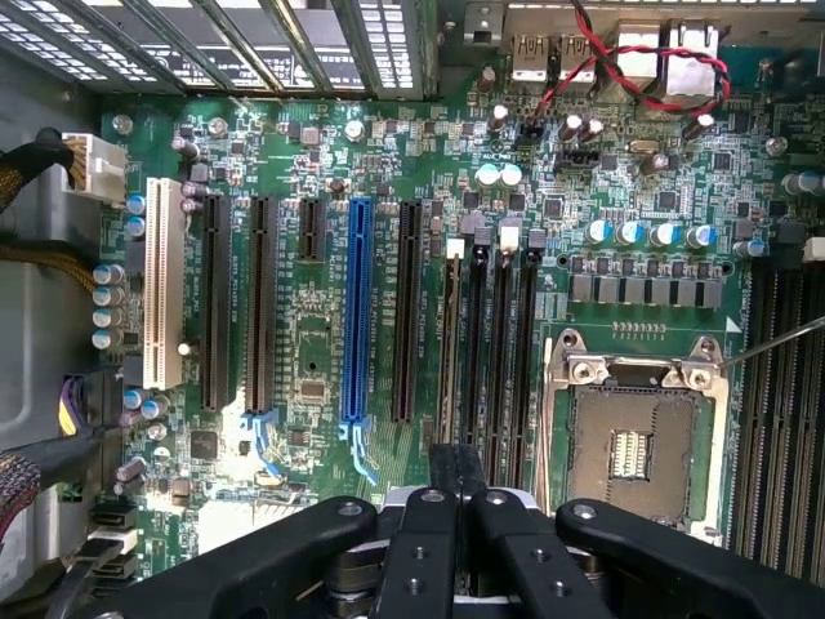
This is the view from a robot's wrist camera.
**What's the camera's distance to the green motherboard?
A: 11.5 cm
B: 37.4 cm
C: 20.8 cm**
C: 20.8 cm

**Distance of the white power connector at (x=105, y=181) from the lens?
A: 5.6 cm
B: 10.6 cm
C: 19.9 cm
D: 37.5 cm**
C: 19.9 cm

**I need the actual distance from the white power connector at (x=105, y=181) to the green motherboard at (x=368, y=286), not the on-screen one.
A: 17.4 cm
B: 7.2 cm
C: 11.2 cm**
C: 11.2 cm

